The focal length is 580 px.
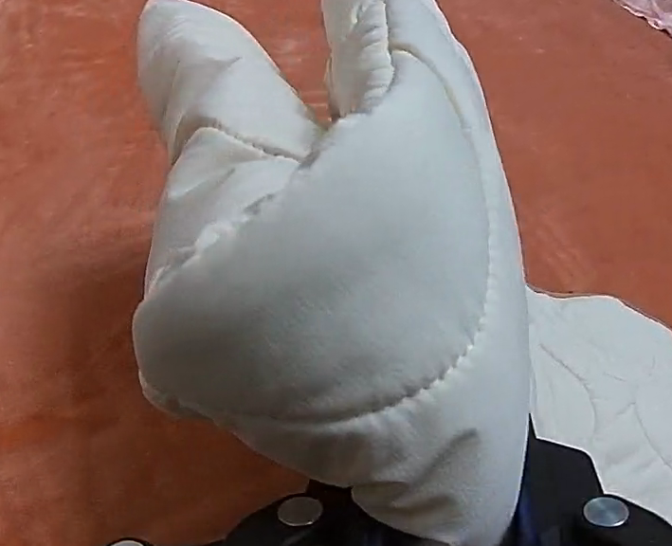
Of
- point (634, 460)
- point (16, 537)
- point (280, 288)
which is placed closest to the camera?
point (280, 288)

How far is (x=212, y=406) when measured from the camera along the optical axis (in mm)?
76

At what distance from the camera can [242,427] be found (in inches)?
3.06

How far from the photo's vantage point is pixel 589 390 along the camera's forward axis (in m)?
0.326

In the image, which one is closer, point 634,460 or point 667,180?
point 634,460

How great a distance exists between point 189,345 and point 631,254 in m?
0.552

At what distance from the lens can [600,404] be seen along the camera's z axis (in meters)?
0.317

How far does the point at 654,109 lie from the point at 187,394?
0.947m

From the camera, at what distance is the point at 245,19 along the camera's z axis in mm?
541

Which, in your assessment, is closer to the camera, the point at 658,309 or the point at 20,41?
the point at 20,41

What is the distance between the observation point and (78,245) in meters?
0.329

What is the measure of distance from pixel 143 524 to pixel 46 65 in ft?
1.136

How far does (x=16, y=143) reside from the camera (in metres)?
0.353

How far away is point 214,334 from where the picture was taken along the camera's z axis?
2.74 inches

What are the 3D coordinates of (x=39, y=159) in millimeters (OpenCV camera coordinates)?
(-204, -72, 354)

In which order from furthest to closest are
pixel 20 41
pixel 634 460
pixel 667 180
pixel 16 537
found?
pixel 667 180, pixel 20 41, pixel 634 460, pixel 16 537

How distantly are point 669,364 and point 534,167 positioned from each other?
26.6 cm

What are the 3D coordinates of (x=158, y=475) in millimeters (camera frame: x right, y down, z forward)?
(-91, 99, 269)

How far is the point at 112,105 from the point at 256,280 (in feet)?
1.300

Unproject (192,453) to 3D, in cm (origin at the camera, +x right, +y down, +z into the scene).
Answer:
(-7.5, 9.1, 28.2)

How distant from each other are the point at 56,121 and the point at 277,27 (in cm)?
26.4

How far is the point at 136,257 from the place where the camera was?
0.341 m
